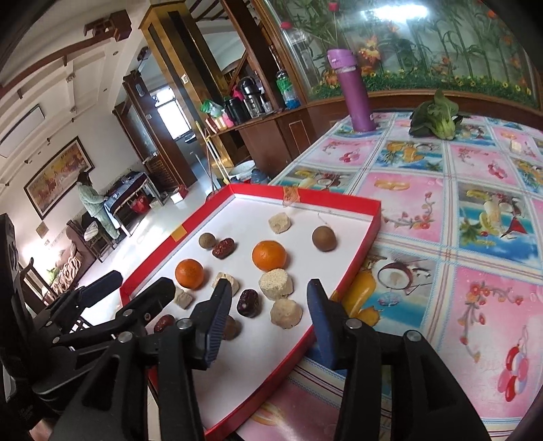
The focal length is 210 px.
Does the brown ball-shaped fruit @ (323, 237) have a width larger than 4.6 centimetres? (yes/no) No
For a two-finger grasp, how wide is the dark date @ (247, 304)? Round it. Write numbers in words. Two centimetres
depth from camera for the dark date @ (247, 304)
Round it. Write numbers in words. Seventeen centimetres
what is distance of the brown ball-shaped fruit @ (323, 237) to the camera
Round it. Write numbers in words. Twenty centimetres
